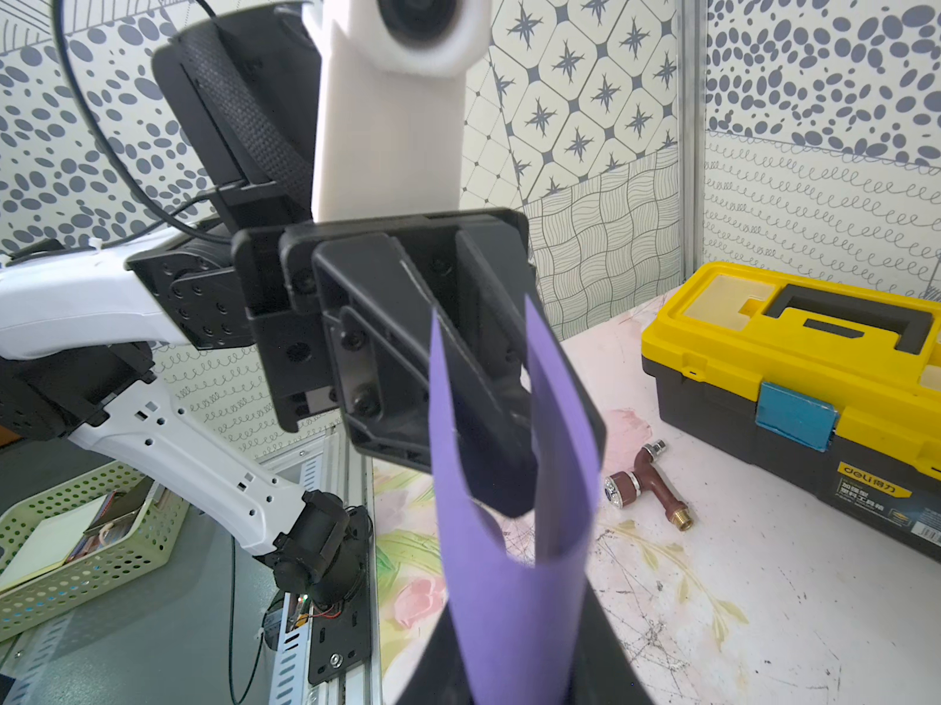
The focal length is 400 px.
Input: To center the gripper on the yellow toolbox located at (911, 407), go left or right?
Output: Right
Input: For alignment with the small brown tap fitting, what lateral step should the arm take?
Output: Right: 5.3 inches
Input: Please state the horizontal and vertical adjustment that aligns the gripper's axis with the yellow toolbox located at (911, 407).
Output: Right: 12.8 inches, down: 4.0 inches
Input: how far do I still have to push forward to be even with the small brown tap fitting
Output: 12.2 inches
